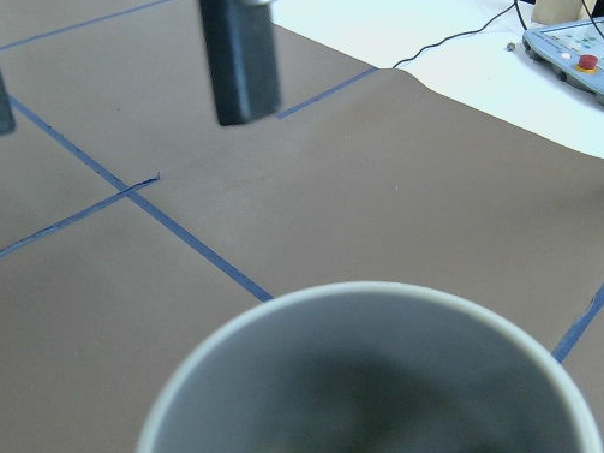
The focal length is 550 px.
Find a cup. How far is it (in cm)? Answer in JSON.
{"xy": [404, 385], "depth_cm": 11.6}
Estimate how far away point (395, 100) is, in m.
0.704
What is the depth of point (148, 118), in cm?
65.9
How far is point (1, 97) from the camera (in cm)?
15.2
